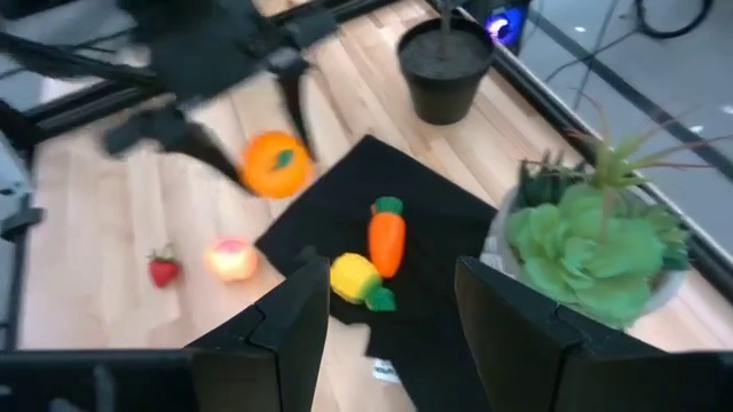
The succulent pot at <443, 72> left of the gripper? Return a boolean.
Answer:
False
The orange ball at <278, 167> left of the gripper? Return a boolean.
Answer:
True
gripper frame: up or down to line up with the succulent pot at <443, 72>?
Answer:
up
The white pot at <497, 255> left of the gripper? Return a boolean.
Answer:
False
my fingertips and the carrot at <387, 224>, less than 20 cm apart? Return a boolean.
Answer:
False
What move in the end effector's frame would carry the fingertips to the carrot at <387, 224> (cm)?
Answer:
right by 1.6, down by 10.7, forward by 29.0
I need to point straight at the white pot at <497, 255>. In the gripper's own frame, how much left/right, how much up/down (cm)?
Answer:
right by 9.8, down by 8.5
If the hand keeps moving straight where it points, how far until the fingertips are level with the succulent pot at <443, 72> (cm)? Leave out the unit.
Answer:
40.1
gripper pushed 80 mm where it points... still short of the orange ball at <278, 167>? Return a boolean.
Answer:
True
